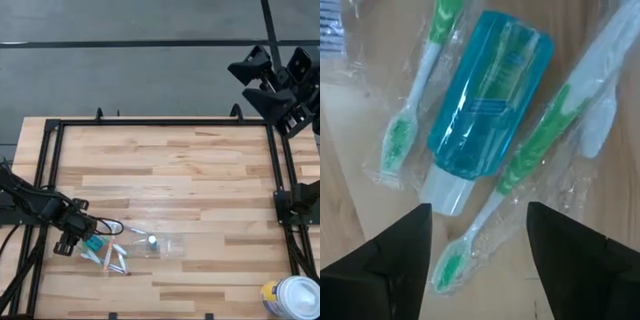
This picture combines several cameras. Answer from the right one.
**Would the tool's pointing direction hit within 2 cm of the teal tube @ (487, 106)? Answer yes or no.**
no

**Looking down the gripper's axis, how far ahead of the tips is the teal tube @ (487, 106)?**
0.03 m

